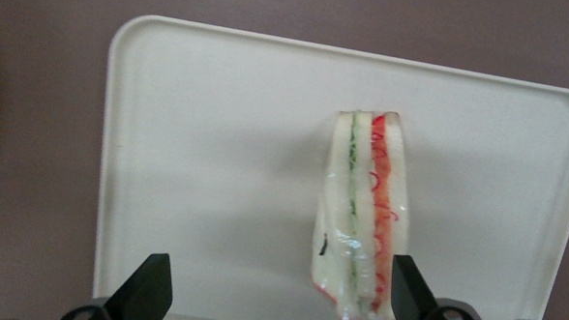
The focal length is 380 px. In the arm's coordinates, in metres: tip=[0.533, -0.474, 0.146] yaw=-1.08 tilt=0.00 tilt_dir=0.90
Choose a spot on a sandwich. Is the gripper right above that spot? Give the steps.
Sandwich: pixel (363, 213)
Spot straight below the gripper: (296, 176)
Error right in the image ≈ 0.048 m
Error up in the image ≈ -0.014 m
Image right, in the arm's axes = (cos(yaw), sin(yaw)) = (cos(-1.08), sin(-1.08)) = (0.471, -0.882)
Image up, in the arm's axes = (-sin(yaw), cos(yaw)) = (0.882, 0.471)
Move = error right × image right + error up × image up = 0.048 × (0.471, -0.882) + (-0.014) × (0.882, 0.471) = (0.010, -0.049) m
New position = tip + move = (0.533, -0.474) + (0.010, -0.049) = (0.543, -0.523) m
Length of the move = √(0.010² + (-0.049)²) = 0.050 m
Lined up (within 0.02 m)? 0.050 ≥ 0.02, so no
